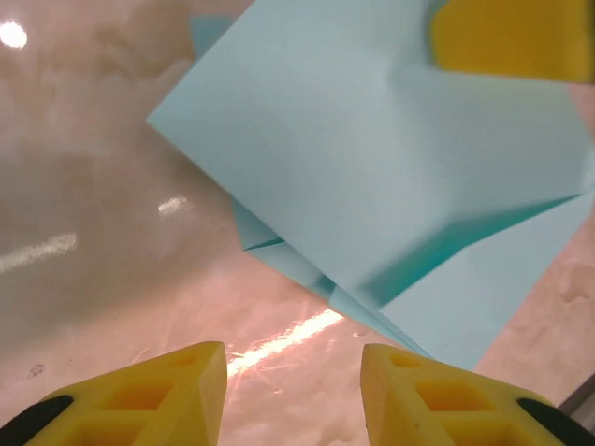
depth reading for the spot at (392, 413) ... 7 cm
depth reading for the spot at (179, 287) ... 15 cm
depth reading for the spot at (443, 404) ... 7 cm
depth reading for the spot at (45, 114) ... 12 cm
